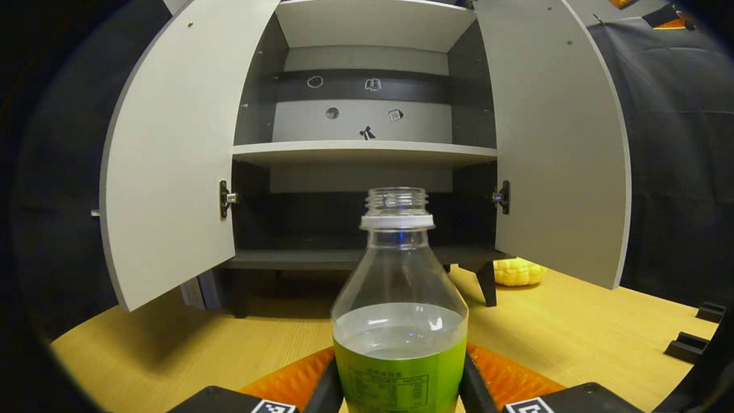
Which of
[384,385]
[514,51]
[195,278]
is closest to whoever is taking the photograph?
[384,385]

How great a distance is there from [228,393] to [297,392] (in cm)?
3.2

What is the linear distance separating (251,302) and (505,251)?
1.701ft

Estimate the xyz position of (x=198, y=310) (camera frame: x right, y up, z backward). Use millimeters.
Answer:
(-366, -234, -419)

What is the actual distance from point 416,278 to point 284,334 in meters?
0.376

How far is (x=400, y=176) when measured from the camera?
0.641m

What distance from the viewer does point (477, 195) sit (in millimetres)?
496

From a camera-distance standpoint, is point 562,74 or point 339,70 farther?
point 339,70

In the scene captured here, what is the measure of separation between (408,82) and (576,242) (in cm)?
67.0

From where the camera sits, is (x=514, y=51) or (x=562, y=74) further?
(x=514, y=51)

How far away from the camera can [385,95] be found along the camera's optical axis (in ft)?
2.249

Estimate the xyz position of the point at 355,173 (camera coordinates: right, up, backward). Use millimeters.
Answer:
(-30, 93, -637)

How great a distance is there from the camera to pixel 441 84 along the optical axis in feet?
2.266

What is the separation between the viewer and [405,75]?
0.686 metres

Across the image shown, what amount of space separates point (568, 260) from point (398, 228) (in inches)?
10.64

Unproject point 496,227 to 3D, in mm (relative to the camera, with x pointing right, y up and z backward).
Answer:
(227, -39, -414)

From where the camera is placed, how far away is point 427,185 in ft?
2.110

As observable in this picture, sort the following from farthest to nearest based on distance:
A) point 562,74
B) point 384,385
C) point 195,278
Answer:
1. point 195,278
2. point 562,74
3. point 384,385

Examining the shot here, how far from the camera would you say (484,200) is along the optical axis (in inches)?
18.15

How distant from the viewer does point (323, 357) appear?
11.8 centimetres

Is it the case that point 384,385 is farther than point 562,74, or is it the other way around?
point 562,74

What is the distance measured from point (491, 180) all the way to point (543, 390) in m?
0.434

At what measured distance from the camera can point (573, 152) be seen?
0.232 m
